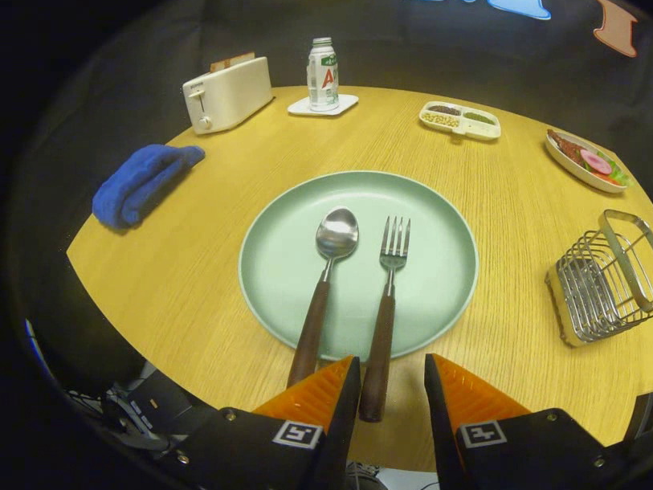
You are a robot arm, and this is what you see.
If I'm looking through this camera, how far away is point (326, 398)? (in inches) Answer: I'd say 3.8 inches.
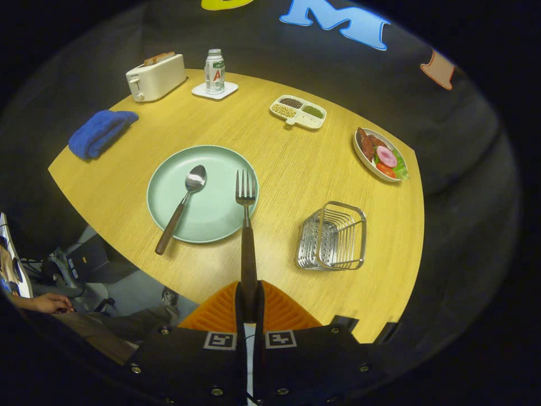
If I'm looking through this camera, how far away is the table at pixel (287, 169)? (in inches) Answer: I'd say 15.3 inches.
